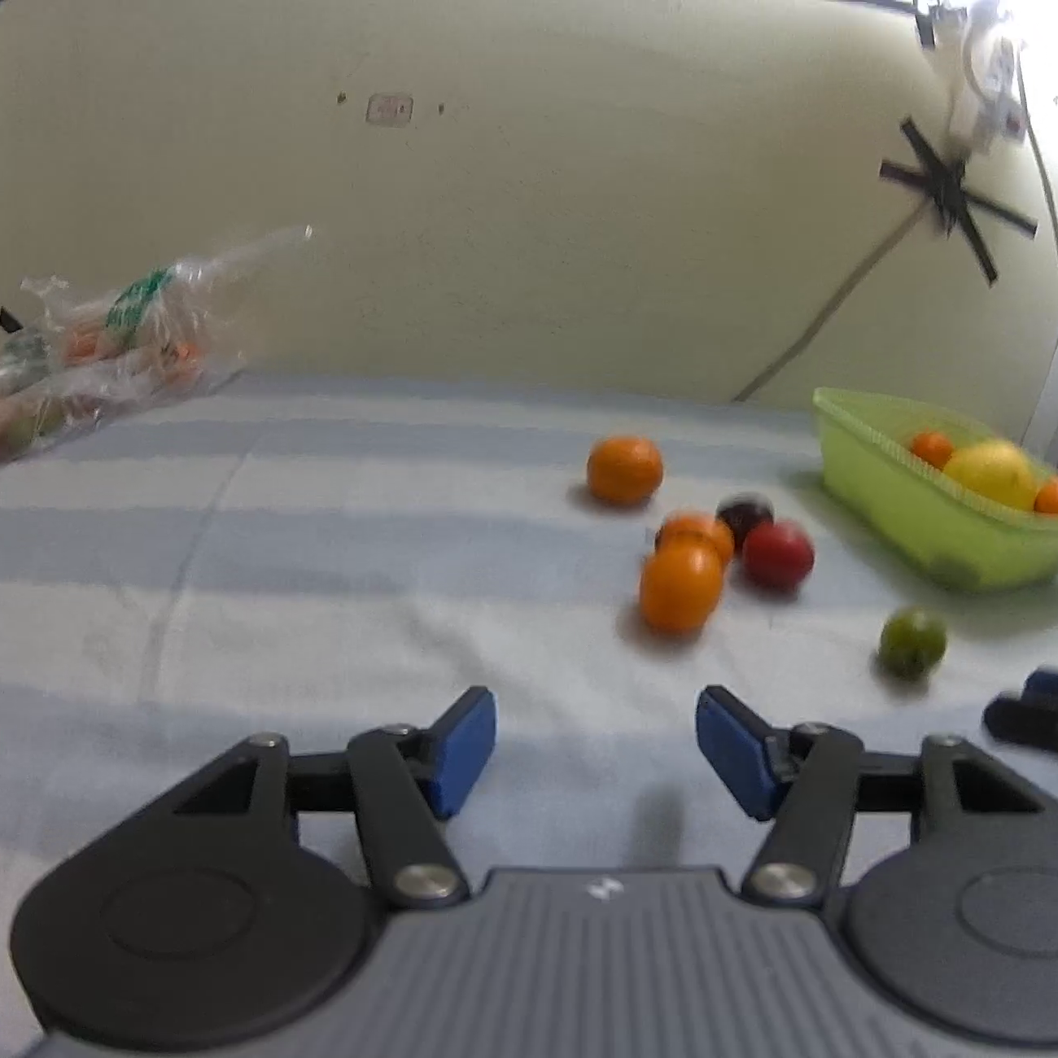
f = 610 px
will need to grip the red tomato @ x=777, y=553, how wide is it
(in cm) About 3.1 cm.
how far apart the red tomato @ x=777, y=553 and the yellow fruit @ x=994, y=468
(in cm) About 16.5 cm.
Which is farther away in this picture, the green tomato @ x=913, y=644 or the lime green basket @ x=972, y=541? The lime green basket.
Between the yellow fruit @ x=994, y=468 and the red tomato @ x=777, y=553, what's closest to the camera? The red tomato.
